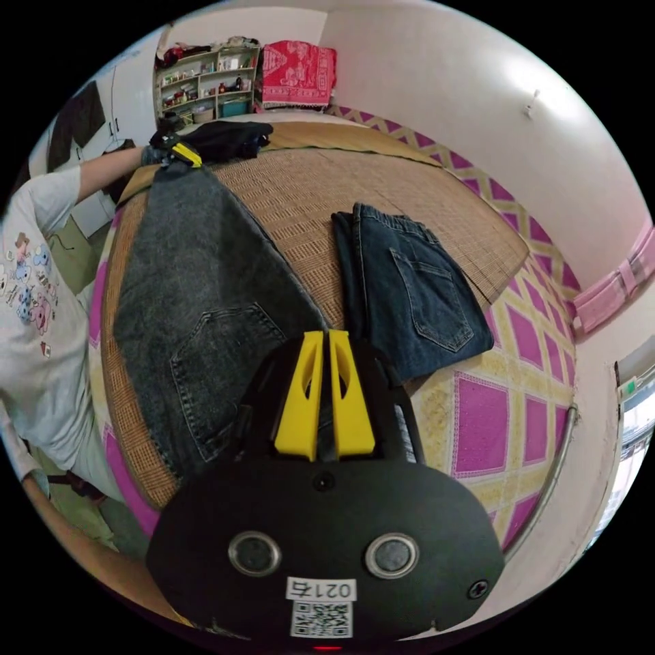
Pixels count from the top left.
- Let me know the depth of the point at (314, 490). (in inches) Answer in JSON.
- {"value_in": 1.7}
